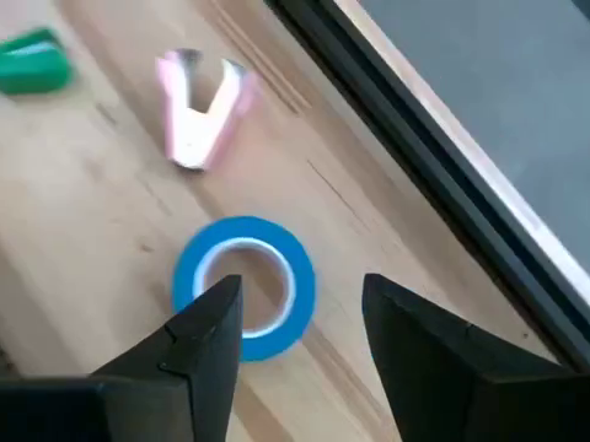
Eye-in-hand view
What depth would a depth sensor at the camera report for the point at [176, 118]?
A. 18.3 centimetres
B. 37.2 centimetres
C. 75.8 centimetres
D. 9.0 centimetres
A
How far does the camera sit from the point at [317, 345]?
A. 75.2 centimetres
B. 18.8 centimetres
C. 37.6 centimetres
B
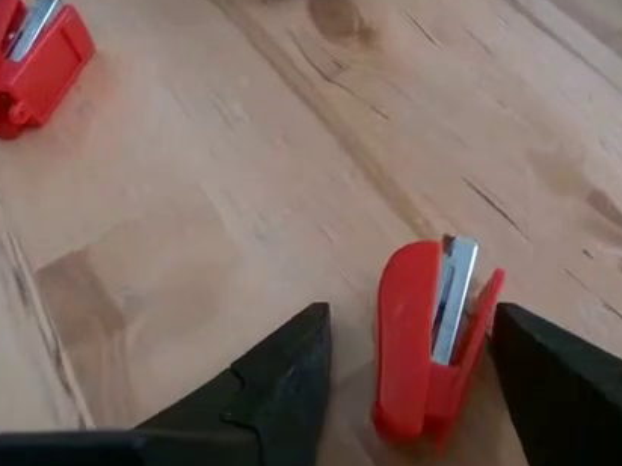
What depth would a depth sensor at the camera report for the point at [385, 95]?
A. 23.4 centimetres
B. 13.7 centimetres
B
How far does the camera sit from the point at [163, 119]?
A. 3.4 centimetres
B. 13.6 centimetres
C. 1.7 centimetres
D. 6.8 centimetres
B
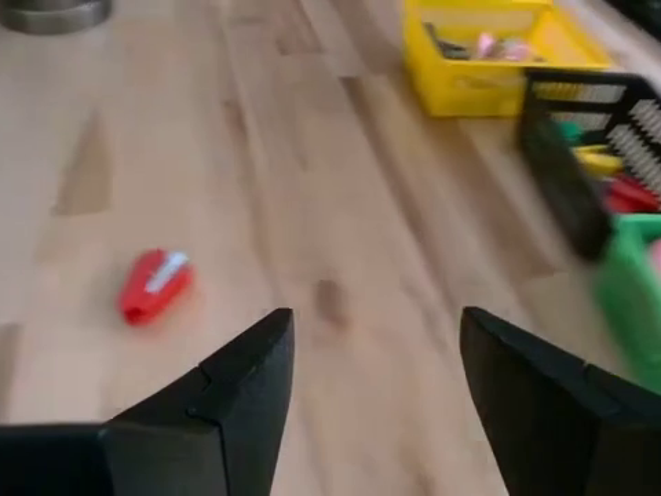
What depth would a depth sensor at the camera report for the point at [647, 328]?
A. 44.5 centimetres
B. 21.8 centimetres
B
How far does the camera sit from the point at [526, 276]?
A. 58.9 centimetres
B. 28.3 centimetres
B
